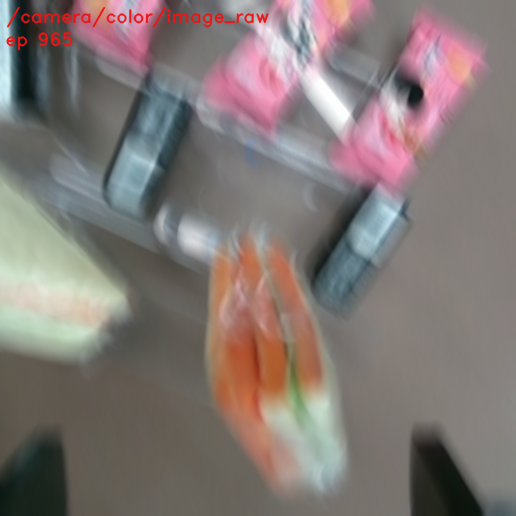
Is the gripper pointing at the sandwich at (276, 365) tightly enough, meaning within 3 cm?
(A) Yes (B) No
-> (A) Yes
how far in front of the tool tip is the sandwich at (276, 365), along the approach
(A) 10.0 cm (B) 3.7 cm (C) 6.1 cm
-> (A) 10.0 cm
